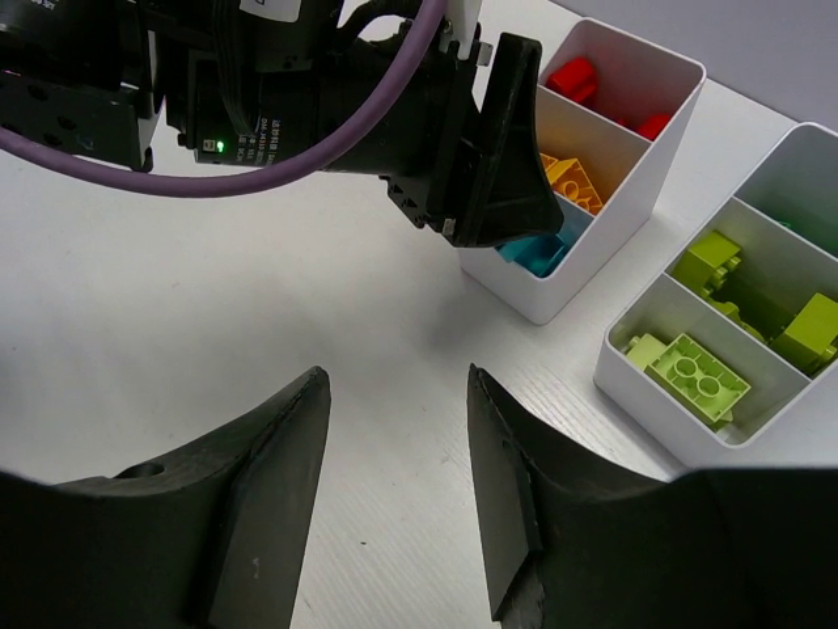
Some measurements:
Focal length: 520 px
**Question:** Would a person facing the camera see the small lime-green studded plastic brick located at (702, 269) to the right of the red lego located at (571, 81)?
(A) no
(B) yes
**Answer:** (A)

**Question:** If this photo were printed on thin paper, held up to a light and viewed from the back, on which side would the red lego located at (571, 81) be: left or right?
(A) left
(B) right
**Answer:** (A)

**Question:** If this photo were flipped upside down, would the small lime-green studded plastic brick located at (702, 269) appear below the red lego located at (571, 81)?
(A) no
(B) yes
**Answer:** (A)

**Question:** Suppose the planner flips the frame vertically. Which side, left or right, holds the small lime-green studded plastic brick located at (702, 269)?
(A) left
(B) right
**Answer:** (B)

